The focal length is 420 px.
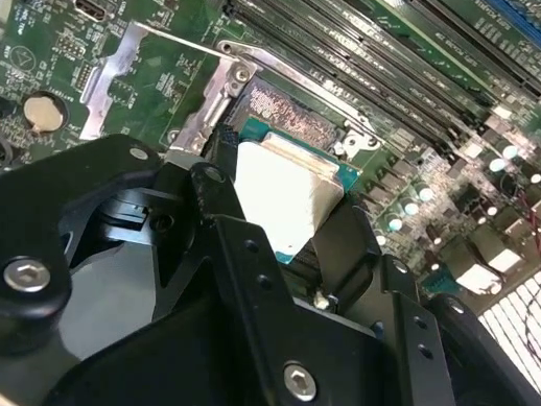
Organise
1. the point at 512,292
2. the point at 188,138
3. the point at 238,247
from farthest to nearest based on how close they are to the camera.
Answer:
the point at 512,292 > the point at 188,138 > the point at 238,247

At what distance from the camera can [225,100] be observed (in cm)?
21.2

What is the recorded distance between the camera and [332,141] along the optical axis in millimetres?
229

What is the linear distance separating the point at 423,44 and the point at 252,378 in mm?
166

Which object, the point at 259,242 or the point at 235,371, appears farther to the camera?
the point at 259,242

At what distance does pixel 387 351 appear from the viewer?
0.282 ft

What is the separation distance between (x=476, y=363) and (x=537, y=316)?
0.537 ft

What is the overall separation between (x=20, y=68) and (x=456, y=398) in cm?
23.3

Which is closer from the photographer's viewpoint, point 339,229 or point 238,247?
point 238,247

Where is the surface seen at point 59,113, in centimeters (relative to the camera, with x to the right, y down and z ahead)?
(-11.1, -4.7, 21.3)

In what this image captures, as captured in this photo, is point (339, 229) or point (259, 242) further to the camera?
point (339, 229)

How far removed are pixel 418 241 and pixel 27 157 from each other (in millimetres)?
245

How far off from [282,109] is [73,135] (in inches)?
4.60

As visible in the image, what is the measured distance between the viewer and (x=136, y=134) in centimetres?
22.7

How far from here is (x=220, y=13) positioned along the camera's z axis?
195mm

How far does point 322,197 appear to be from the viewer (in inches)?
5.86

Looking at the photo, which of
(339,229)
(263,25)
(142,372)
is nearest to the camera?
(142,372)

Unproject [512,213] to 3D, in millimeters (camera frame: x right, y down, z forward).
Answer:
(145, 6, 251)

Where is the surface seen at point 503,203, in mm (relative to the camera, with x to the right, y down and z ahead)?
(141, 0, 254)

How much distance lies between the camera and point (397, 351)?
8.3 cm

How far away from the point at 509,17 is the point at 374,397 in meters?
0.195

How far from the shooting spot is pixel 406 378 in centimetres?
7.5

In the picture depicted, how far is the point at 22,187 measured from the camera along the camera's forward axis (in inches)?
2.88
